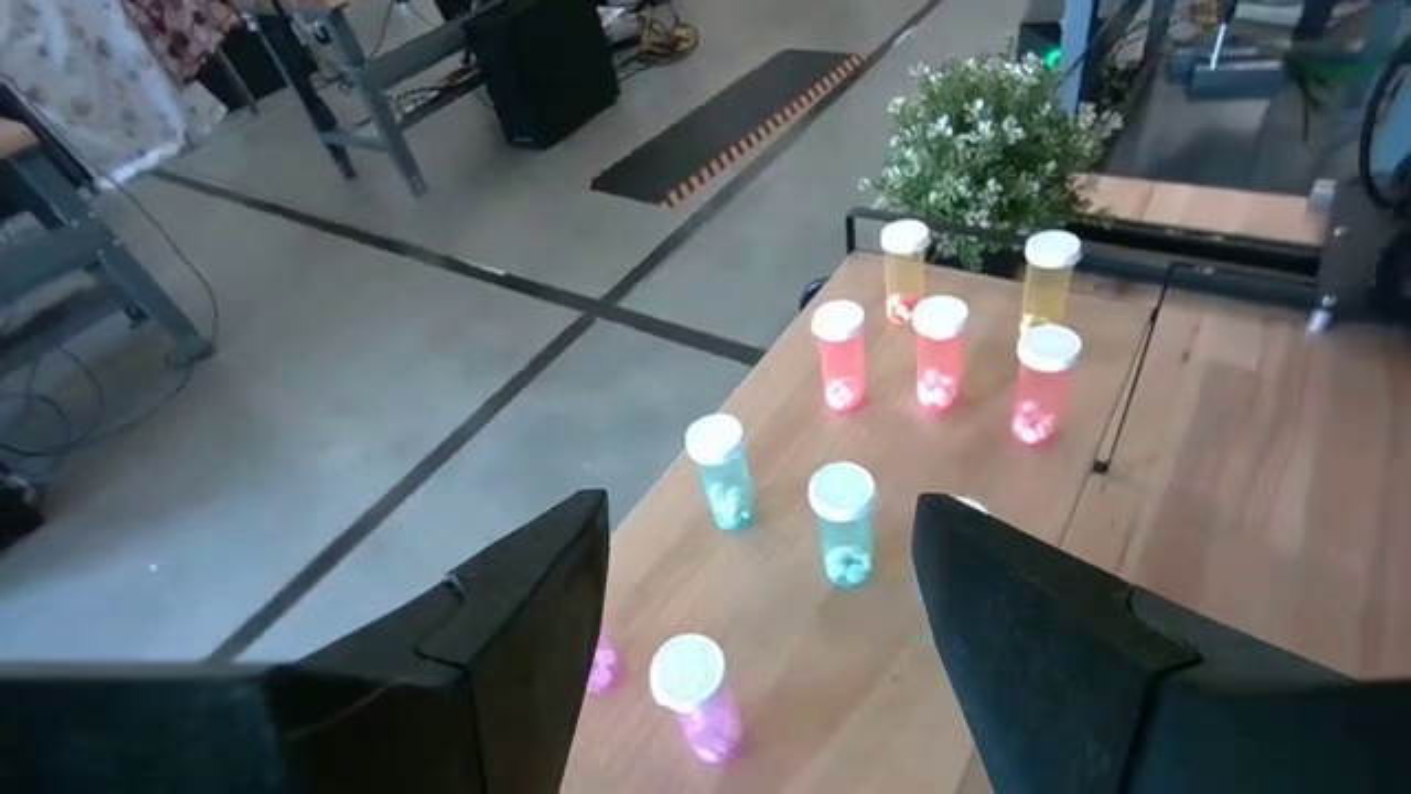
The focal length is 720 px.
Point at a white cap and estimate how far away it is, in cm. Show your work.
Pixel: (688, 662)
Edge pixels: (656, 701), (716, 642)
Size in pixels = √((716 - 656)² + (701 - 642)²) = 84 px
True size ≈ 2.8 cm
Distance = focal length · true size / size in pixels = 720 · 2.8 / 84 = 24.0 cm
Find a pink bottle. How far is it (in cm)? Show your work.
Pixel: (1050, 342)
Edge pixels: (1027, 444), (1054, 326)
Size in pixels = √((1054 - 1027)² + (444 - 326)²) = 121 px
True size ≈ 6.2 cm
Distance = focal length · true size / size in pixels = 720 · 6.2 / 121 = 36.9 cm
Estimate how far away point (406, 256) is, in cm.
276.5
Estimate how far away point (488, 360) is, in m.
2.180
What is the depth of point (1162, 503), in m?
0.489
